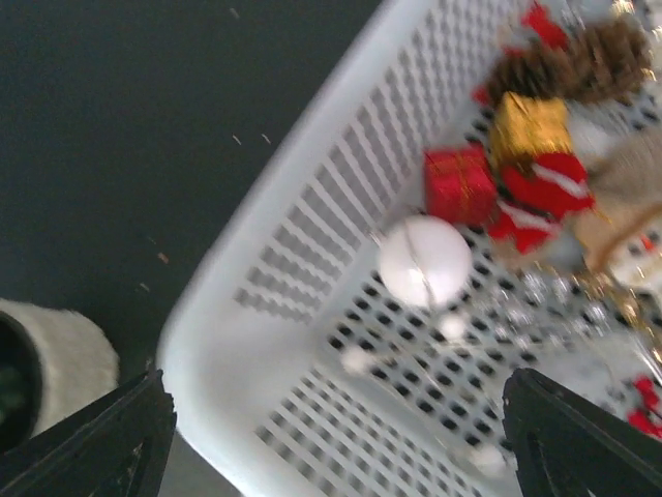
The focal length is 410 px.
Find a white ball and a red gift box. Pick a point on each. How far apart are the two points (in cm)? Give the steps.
White ball: at (442, 254), depth ≈ 20.0 cm
Red gift box: at (460, 191), depth ≈ 20.8 cm
Offset in the image plane ≈ 3.5 cm
Depth offset = 20.8 − 20.0 = 0.8 cm
Distance = √(offset in the image plane² + depth offset²) = √(3.5² + 0.8²) = 3.6 cm
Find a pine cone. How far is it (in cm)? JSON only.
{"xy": [601, 66], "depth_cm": 21.5}
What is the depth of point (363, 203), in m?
0.216
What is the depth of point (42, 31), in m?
0.319
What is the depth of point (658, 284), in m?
0.203
